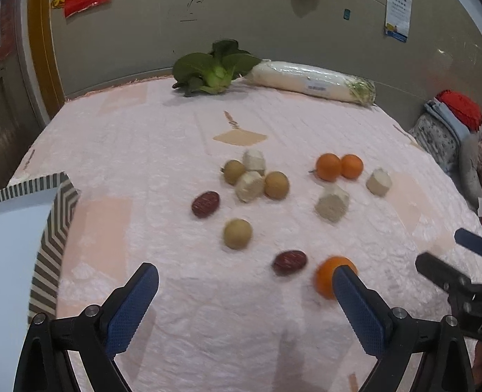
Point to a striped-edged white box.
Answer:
[50, 204]

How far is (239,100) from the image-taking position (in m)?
0.383

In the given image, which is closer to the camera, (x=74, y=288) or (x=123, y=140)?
(x=74, y=288)

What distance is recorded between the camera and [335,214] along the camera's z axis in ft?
0.651

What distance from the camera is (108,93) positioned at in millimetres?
424

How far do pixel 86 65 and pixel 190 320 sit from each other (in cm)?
78.6

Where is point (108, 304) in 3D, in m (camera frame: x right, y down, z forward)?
(-0.056, 0.044, 0.069)

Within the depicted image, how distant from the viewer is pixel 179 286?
151 millimetres

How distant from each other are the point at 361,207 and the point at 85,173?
0.345 meters

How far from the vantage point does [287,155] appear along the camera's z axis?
27.1 centimetres

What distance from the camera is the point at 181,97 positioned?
15.11 inches

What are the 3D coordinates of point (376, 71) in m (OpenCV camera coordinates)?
(0.619, -0.587, 0.729)

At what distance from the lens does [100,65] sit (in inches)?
19.70

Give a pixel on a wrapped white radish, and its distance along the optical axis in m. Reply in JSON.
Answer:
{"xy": [312, 80], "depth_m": 0.398}

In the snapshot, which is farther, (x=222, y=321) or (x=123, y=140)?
(x=123, y=140)

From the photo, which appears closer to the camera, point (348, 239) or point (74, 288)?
point (74, 288)

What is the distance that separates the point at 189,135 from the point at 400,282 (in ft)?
1.026

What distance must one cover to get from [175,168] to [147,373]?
0.684ft

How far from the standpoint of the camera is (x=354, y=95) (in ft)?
1.351
